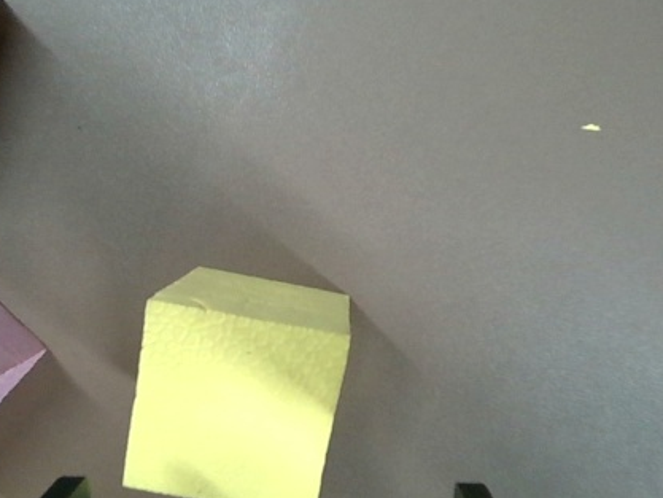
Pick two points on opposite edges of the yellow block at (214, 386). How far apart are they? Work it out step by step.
Real span ≈ 5.8 cm
Edge pixels: (139, 371), (334, 410)
Apparent span = sqrt((334 - 139)^2 + (410 - 371)^2) = 199 px
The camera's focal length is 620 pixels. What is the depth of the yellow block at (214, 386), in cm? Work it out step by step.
Depth = focal length * real span / apparent span = 620 * 5.8 / 199 = 18.1 cm
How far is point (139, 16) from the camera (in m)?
0.223
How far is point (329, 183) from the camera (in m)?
0.231
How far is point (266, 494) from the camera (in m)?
0.185
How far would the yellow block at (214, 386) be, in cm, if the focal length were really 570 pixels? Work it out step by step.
Depth = focal length * real span / apparent span = 570 * 5.8 / 199 = 16.6 cm
